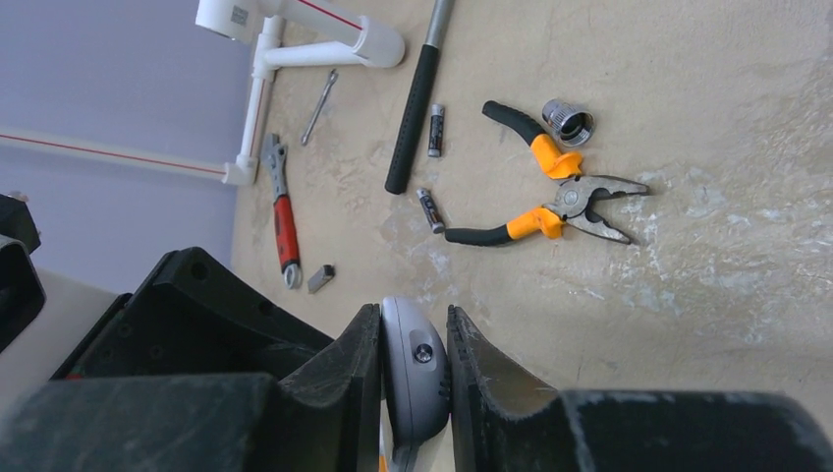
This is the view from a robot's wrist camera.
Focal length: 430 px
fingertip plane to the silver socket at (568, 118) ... 128 mm
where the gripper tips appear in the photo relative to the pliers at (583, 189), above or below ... Below
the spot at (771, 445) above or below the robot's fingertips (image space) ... Below
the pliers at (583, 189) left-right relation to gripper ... Right
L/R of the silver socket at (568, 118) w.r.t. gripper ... Right
